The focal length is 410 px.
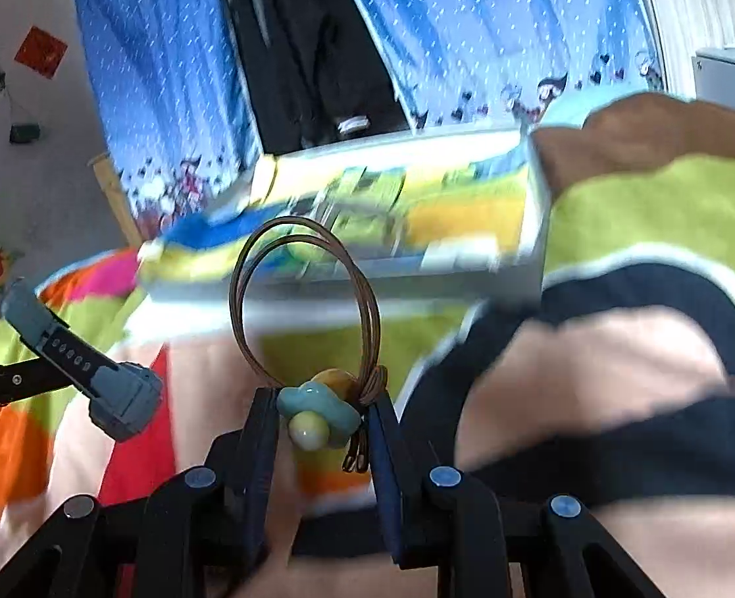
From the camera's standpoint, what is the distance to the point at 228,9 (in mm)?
822

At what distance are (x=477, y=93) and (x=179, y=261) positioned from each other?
2.538 ft

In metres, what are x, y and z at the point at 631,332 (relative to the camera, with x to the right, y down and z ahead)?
(0.160, 0.020, 0.205)

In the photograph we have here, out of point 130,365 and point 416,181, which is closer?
point 130,365

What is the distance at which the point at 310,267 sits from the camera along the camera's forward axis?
0.261 metres

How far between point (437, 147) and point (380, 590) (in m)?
0.405

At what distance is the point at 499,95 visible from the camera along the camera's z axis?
81.5 cm

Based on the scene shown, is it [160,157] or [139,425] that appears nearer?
[139,425]

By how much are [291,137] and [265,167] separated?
1.983ft

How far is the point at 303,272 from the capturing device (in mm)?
260

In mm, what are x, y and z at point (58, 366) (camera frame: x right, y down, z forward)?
(-149, 34, 153)

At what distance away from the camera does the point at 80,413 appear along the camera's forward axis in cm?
30.0

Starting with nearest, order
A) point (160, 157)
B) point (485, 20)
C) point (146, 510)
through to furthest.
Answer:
point (146, 510) → point (485, 20) → point (160, 157)

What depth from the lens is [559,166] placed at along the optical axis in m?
0.323

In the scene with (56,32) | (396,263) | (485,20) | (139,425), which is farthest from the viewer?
(56,32)

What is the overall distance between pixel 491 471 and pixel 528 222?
189mm

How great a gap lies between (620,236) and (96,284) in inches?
27.26

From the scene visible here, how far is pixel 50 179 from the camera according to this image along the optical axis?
5.730 ft

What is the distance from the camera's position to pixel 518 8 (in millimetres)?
671

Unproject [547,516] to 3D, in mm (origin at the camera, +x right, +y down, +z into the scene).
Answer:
(37, 43, 67)

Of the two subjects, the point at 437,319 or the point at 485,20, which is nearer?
the point at 437,319

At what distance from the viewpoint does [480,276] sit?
221mm

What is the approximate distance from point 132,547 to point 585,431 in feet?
0.629
